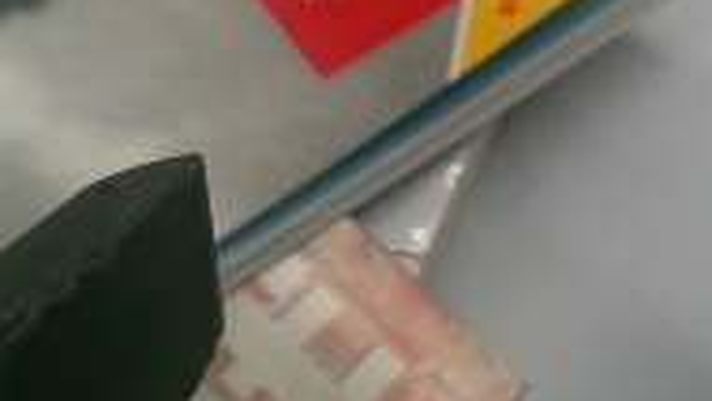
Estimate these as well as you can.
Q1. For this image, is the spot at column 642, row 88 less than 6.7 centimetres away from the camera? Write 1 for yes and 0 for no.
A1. 0

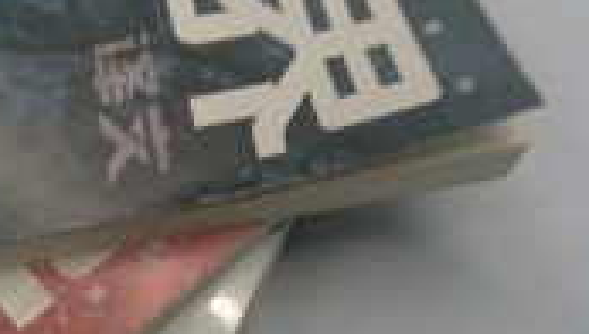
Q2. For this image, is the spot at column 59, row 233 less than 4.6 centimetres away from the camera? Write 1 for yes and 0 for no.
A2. 0

